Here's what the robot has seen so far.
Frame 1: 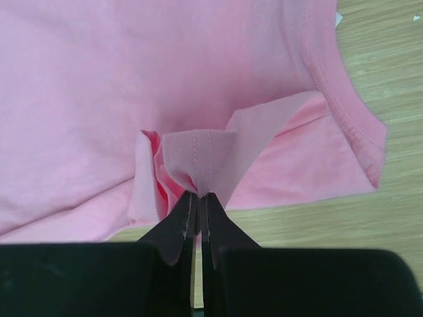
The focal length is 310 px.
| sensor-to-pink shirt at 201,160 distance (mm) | 151 |
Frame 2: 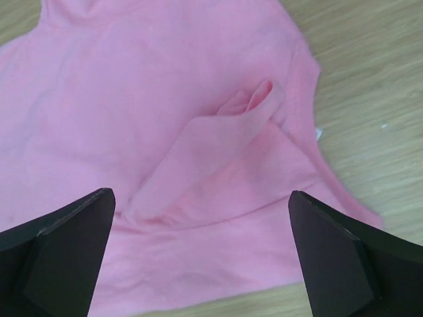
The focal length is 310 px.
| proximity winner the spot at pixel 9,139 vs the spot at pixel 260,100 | spot at pixel 260,100 |
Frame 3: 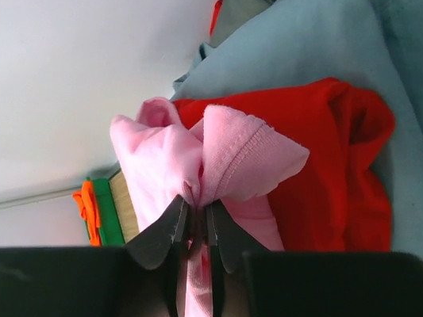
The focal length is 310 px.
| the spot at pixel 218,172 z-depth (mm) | 126 |
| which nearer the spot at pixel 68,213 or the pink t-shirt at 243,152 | pink t-shirt at 243,152 |
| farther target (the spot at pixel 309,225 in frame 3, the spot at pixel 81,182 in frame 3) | spot at pixel 81,182 in frame 3 |
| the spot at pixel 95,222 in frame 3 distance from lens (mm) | 846 |
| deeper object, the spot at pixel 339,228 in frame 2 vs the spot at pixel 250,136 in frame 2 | spot at pixel 250,136 in frame 2 |
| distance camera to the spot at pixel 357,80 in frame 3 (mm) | 161 |
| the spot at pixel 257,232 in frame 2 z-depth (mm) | 299 |
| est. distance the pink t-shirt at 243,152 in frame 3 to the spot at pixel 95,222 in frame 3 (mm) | 814 |
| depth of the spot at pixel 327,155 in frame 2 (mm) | 280 |
